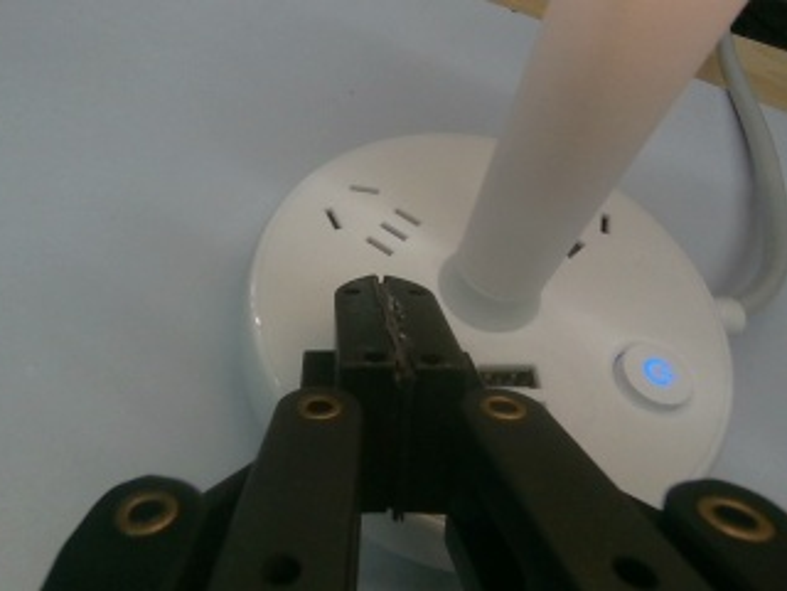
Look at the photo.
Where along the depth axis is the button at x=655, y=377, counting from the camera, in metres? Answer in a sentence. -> The distance from the camera to the button at x=655, y=377 is 0.116 m.
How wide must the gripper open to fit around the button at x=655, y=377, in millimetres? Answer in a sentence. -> The width of the button at x=655, y=377 is 16 mm.
